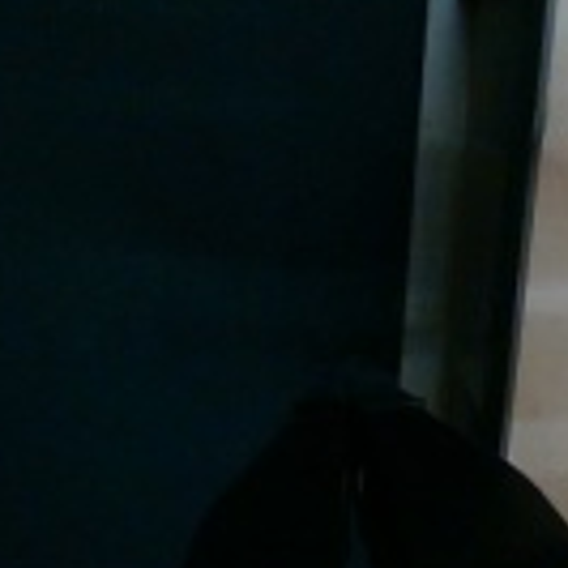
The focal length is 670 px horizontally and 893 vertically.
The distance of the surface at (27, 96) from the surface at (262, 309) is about 10.8 centimeters.
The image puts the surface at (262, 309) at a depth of 26.8 centimeters.
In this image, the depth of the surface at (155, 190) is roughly 26.2 centimeters.
